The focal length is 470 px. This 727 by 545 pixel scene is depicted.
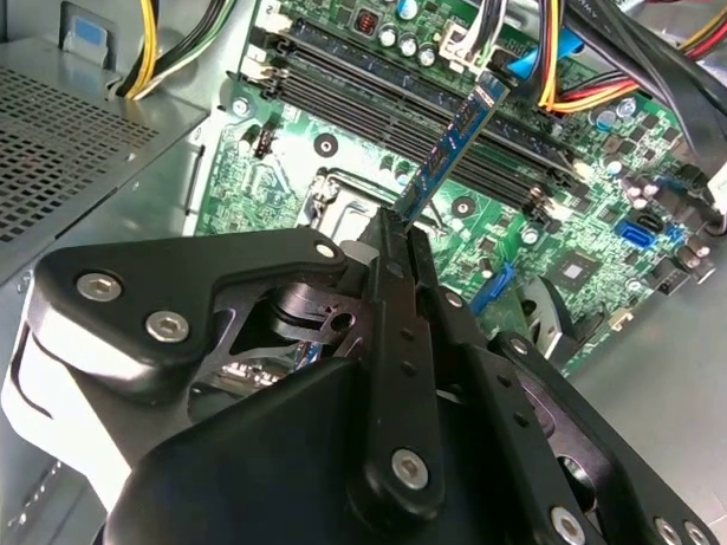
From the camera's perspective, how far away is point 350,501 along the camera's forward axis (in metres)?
0.064

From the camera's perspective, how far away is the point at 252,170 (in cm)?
23.7

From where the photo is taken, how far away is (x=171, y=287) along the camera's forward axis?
81 millimetres

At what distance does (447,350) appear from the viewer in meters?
0.108

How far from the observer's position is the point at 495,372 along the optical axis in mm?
97

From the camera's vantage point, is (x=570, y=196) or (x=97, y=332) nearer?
(x=97, y=332)

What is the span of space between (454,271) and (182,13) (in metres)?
0.183

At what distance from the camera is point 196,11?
0.206m

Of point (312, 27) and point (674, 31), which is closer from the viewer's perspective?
point (674, 31)

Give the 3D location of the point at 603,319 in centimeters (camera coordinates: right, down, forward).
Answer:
(13.7, 2.7, 26.7)

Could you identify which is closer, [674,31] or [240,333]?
[240,333]

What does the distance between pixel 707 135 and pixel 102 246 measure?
0.546 ft

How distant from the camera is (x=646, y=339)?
258 millimetres

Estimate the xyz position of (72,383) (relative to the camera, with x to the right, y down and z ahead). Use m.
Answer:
(-0.043, 0.017, 0.069)

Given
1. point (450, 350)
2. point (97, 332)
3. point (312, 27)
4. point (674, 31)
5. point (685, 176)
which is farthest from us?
point (685, 176)

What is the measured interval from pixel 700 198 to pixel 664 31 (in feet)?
0.308

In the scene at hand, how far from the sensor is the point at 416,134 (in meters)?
0.214

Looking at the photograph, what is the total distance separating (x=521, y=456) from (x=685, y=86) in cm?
12.5

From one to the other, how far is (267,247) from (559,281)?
0.656 ft

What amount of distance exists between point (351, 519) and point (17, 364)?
2.45 inches

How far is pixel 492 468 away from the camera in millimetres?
78

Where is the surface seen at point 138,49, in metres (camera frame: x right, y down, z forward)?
(-0.106, -0.105, 0.217)

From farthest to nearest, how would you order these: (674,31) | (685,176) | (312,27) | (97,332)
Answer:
(685,176) > (312,27) > (674,31) > (97,332)
